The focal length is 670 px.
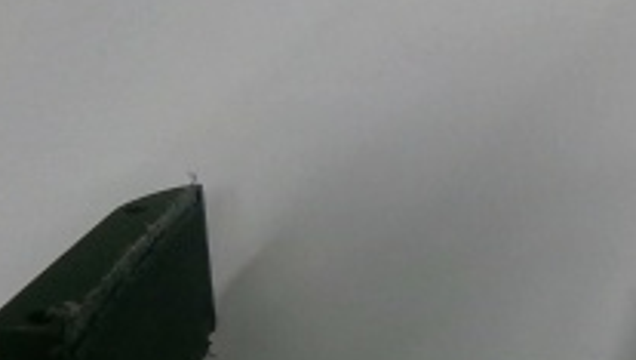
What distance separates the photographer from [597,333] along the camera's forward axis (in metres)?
0.103

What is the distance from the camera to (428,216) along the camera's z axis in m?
0.117

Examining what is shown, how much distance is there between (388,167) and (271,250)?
0.084ft

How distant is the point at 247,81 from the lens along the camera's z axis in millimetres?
136

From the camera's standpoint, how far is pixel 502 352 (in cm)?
10.4

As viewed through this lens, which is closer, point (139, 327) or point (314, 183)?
point (139, 327)

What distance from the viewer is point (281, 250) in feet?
0.387

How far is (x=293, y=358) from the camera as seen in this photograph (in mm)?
109

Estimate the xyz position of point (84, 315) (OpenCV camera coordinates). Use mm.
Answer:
(-22, 13, 68)

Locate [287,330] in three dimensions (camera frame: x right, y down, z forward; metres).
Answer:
(-0.005, 0.025, 0.111)

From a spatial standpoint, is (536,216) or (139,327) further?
(536,216)

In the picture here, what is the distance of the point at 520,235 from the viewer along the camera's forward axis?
11.3 cm

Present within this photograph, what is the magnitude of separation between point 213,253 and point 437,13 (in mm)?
66

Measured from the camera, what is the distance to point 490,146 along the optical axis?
122 mm

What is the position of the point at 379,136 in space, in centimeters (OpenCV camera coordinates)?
(1.2, -0.8, 12.6)

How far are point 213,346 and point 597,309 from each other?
0.063 metres

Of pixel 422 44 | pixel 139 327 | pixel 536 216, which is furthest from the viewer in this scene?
pixel 422 44

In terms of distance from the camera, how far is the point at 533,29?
0.132 metres

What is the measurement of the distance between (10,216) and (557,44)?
10.8 cm

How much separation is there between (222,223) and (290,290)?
1.8cm

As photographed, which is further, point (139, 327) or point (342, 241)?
point (342, 241)

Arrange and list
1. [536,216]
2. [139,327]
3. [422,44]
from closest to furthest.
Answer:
[139,327], [536,216], [422,44]

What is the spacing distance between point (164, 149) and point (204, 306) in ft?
0.136
